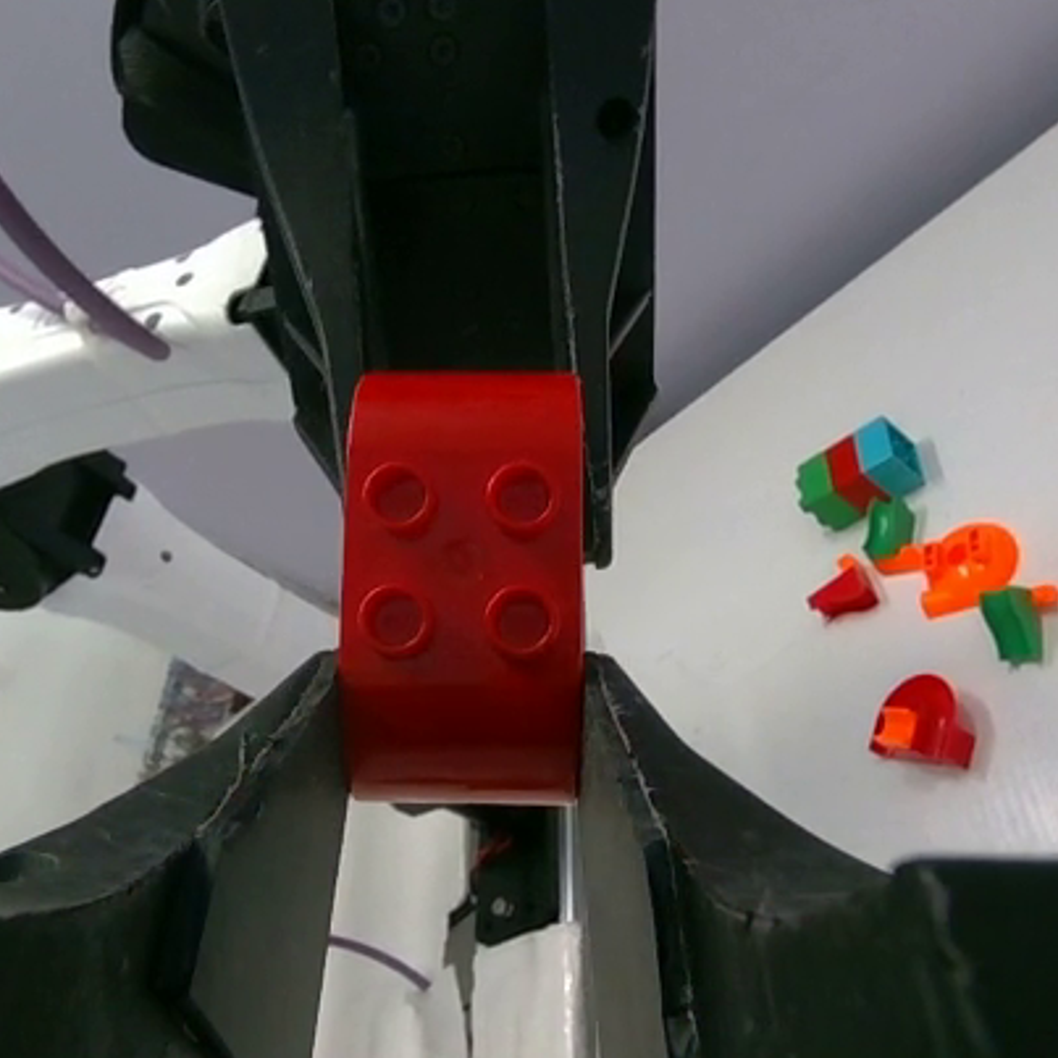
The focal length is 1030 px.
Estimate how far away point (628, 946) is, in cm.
7.7
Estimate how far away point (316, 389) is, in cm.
22.8
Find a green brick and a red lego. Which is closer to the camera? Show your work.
Green brick: pixel (815, 494), depth ≈ 57.7 cm
Red lego: pixel (465, 463), depth ≈ 13.6 cm
Depths: 13.6 < 57.7
Answer: red lego
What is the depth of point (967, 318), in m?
0.589
